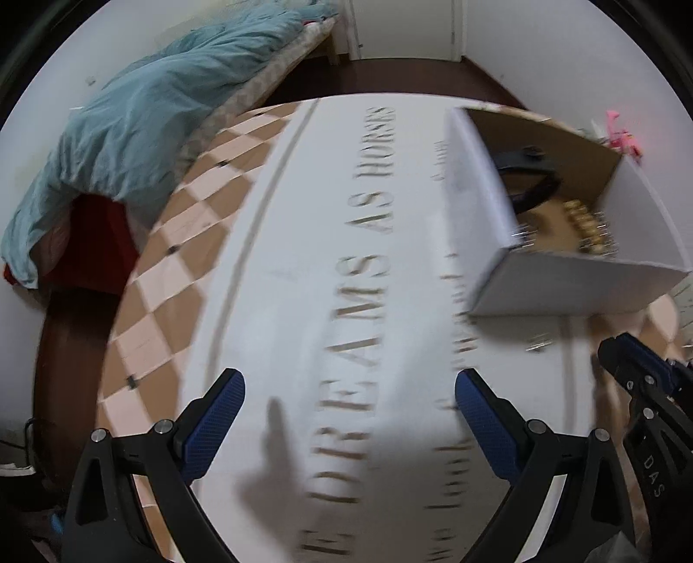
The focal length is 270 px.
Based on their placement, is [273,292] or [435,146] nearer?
[273,292]

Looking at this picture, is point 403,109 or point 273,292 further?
point 403,109

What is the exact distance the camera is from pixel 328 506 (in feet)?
0.355

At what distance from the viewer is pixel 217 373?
0.148 m

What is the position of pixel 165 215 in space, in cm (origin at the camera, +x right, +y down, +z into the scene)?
(-19.8, -8.6, 22.8)

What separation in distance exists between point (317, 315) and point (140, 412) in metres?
0.159

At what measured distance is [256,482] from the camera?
0.382ft

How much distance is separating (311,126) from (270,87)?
1.476 feet

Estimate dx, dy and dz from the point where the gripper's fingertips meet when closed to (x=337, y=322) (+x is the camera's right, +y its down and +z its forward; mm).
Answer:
(-6, -18, 23)

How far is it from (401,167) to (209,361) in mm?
211

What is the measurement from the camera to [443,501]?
102 millimetres

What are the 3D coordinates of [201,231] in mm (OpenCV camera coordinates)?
(-130, -55, 204)

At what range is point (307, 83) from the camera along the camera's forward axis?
1.375m

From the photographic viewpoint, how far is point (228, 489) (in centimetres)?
11.5

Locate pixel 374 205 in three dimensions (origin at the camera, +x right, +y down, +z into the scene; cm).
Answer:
(1.9, -6.7, 19.0)

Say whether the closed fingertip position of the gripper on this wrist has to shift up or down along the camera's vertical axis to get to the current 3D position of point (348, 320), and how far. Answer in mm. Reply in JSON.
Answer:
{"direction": "up", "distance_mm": 20}

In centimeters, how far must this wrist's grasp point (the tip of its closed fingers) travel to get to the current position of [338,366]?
1.4

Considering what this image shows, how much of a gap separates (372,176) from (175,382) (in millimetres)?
219

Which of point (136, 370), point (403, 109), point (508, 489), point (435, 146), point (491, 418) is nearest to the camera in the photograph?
point (491, 418)

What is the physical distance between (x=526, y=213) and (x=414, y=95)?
0.235 metres

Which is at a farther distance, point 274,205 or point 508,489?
point 274,205

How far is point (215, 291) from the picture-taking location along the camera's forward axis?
17.5cm

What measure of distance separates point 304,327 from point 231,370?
57 millimetres

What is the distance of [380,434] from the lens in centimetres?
12.4

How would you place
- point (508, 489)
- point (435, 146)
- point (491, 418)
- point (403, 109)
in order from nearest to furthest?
point (491, 418) < point (508, 489) < point (435, 146) < point (403, 109)

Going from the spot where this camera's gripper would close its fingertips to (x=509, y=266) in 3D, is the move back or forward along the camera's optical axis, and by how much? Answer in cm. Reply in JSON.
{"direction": "back", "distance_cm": 4.0}

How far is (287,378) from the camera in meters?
0.143
